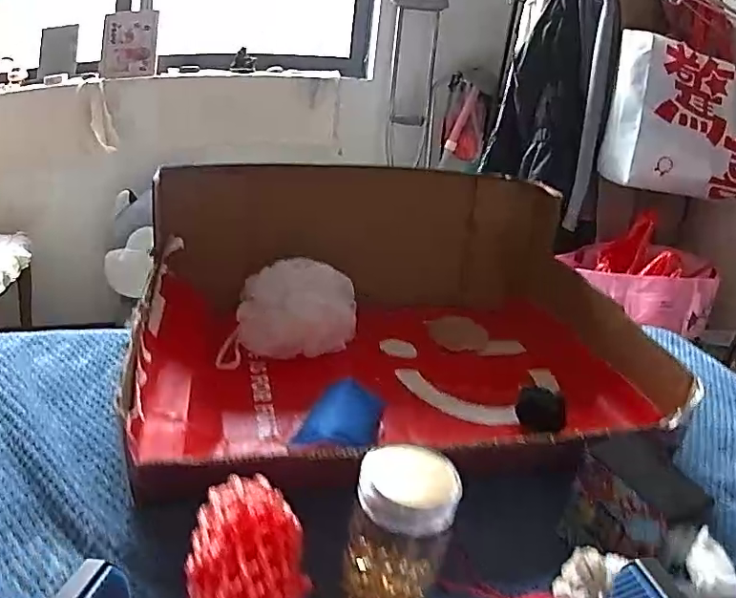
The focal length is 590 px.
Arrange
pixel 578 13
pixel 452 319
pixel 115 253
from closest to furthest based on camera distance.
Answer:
pixel 452 319 → pixel 578 13 → pixel 115 253

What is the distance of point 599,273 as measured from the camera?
1004 mm

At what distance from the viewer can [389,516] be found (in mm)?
216

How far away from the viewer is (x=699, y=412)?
1.467 feet

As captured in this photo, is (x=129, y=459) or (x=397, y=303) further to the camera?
(x=397, y=303)

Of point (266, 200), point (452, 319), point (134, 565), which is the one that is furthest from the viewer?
point (452, 319)

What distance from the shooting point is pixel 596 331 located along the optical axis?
1.519ft

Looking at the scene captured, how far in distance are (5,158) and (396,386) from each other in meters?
1.861

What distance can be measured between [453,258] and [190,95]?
1.535m

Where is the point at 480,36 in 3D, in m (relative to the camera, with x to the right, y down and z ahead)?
(0.374, -0.906, 1.838)

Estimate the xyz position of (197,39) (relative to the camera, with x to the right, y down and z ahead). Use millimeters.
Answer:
(-572, -906, 1814)

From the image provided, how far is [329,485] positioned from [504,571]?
0.342ft

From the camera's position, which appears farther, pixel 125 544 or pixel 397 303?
pixel 397 303

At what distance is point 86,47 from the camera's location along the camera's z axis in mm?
1730

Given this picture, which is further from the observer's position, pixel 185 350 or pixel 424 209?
pixel 424 209

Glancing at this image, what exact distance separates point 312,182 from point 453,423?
9.41 inches

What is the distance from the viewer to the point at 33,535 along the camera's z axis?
25.6 centimetres

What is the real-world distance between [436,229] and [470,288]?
0.073 meters

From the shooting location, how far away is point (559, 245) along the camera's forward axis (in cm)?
121.3

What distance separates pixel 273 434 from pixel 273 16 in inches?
73.04

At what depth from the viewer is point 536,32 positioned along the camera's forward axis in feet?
3.819

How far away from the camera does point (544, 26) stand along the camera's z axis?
1153 millimetres

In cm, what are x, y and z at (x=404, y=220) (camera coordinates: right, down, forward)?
(3.3, -7.2, 53.0)
